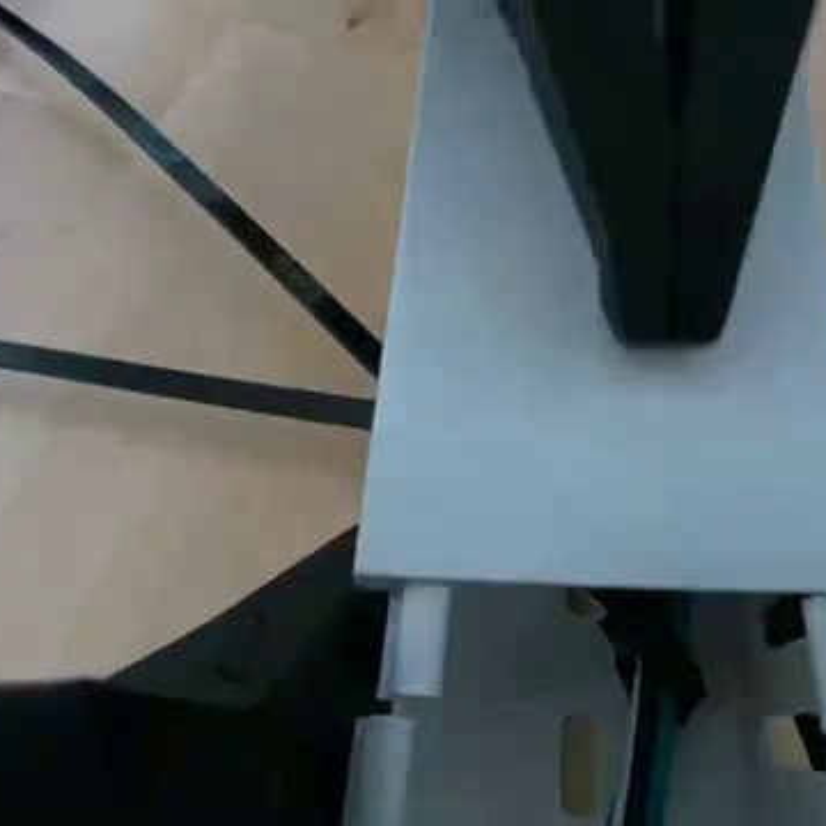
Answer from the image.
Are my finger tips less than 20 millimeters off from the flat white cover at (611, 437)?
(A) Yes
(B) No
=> B
